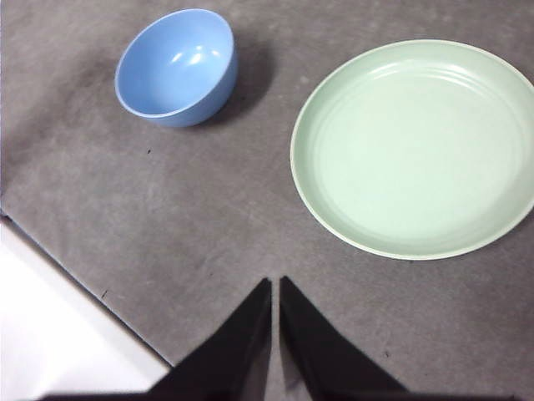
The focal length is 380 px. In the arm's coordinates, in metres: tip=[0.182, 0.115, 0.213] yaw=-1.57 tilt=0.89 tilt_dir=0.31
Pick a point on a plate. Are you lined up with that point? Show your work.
Plate: pixel (412, 156)
Going straight down, the gripper lands at: (360, 346)
Offset right in the picture ≈ 0.060 m
Offset up in the picture ≈ 0.151 m
Picture right, in the arm's axes = (cos(yaw), sin(yaw)) = (cos(-1.57), sin(-1.57)) = (0.001, -1.000)
Picture up, in the arm's axes = (-sin(yaw), cos(yaw)) = (1.000, 0.001)
Move = offset right × picture right + offset up × picture up = 0.060 × (0.001, -1.000) + 0.151 × (1.000, 0.001) = (0.151, -0.060) m
New position = tip + move = (0.182, 0.115) + (0.151, -0.060) = (0.333, 0.055) m
Distance to move = √(0.151² + (-0.060)²) = 0.162 m
Lined up (within 0.02 m)? 0.162 ≥ 0.02, so no
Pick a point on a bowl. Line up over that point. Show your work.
Bowl: pixel (177, 71)
Going straight down, the gripper lands at: (360, 346)
Offset right in the picture ≈ -0.177 m
Offset up in the picture ≈ 0.299 m
Picture right, in the arm's axes = (cos(yaw), sin(yaw)) = (cos(-1.57), sin(-1.57)) = (0.001, -1.000)
Picture up, in the arm's axes = (-sin(yaw), cos(yaw)) = (1.000, 0.001)
Move = offset right × picture right + offset up × picture up = -0.177 × (0.001, -1.000) + 0.299 × (1.000, 0.001) = (0.299, 0.177) m
New position = tip + move = (0.182, 0.115) + (0.299, 0.177) = (0.481, 0.292) m
Distance to move = √(0.299² + 0.177²) = 0.347 m
Lined up before moving (within 0.02 m)? 0.347 ≥ 0.02, so no
